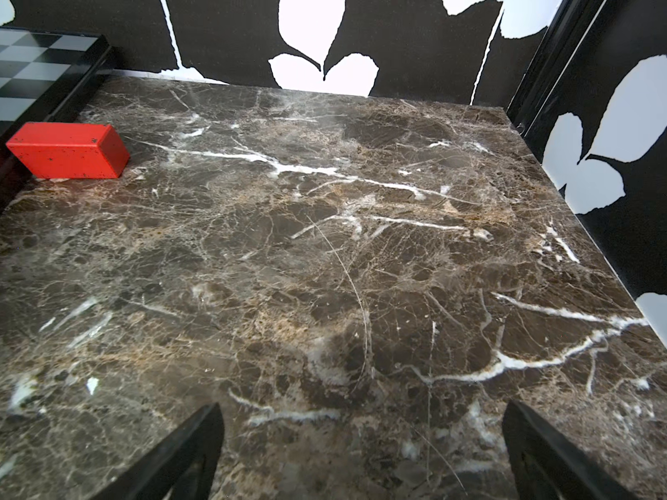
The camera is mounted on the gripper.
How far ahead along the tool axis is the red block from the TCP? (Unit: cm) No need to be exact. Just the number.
15
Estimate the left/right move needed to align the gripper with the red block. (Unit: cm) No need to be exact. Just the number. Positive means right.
-22
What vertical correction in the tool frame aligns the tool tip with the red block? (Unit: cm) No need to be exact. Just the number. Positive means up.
6
